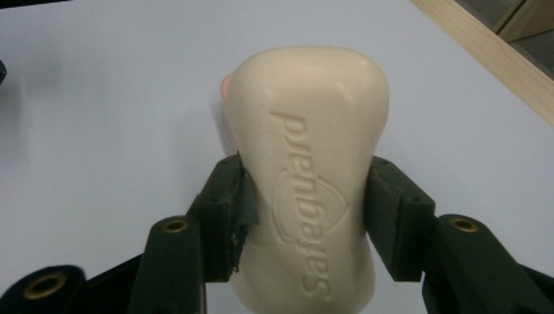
- Which has more distance from the camera: the point at 350,24 or the soap bar at pixel 314,162?
= point at 350,24
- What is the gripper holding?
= A bar of soap
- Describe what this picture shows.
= A black two-fingered gripper holds a cream-colored Safeguard soap bar above a white surface with a wooden edge.
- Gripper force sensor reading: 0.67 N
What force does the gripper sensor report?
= 0.67 N
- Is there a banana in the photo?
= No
